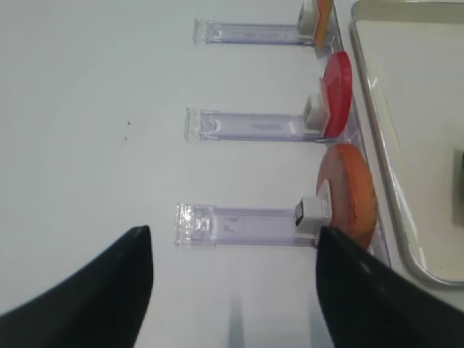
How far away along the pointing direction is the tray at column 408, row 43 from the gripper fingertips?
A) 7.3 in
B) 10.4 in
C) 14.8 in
C)
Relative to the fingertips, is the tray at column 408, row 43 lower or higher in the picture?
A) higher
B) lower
A)
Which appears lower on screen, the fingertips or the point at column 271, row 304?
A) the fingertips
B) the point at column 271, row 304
B)
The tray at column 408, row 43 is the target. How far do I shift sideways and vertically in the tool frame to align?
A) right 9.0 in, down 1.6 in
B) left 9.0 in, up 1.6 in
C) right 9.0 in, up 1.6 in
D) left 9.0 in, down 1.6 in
C)
